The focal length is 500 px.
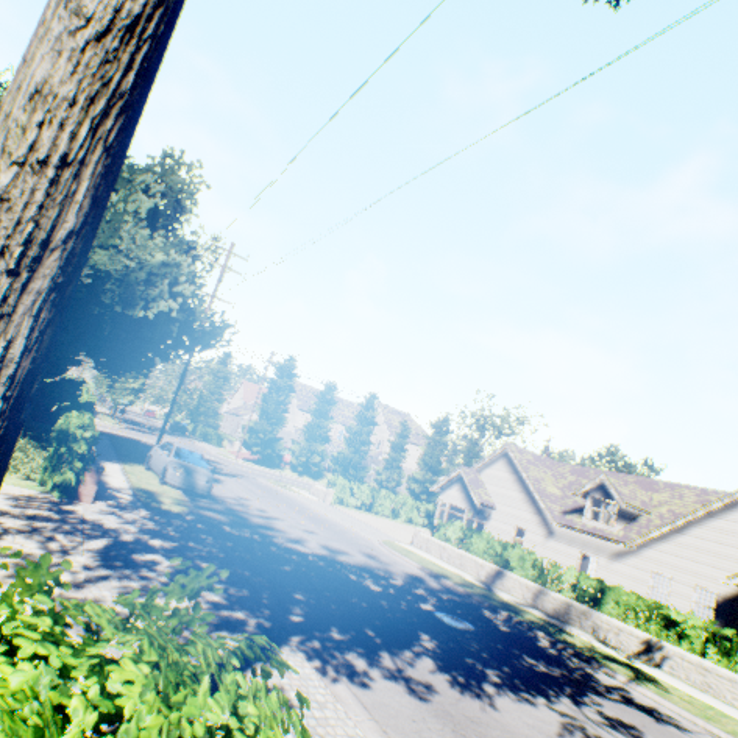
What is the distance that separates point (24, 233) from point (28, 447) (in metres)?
20.1

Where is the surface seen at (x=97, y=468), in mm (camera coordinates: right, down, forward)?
(-7260, 2686, 12957)

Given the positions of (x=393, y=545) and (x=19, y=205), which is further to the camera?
(x=393, y=545)

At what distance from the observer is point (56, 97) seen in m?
2.06

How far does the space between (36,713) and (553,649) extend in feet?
49.1

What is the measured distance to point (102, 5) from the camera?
213cm

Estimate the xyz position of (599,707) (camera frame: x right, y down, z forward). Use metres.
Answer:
(4.50, 6.67, 9.95)

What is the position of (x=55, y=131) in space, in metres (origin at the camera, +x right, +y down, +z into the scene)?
(-1.33, -1.00, 2.06)

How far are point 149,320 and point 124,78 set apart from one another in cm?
1992

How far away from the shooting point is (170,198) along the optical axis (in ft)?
78.2

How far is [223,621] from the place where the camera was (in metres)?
7.85

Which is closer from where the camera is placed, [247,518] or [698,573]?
[247,518]

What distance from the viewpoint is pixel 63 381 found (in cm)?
2819

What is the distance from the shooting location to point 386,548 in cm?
2188

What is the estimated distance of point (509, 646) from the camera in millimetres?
12301

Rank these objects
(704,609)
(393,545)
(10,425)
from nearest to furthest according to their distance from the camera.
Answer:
(10,425)
(393,545)
(704,609)

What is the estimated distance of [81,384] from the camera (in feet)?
94.2

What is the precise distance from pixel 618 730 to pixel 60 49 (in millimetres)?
11873

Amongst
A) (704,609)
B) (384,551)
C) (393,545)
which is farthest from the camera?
(704,609)

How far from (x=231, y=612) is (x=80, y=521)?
16.4 ft

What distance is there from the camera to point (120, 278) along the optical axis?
18872mm

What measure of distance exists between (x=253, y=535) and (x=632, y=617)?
12.6 metres

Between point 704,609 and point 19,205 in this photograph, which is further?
point 704,609
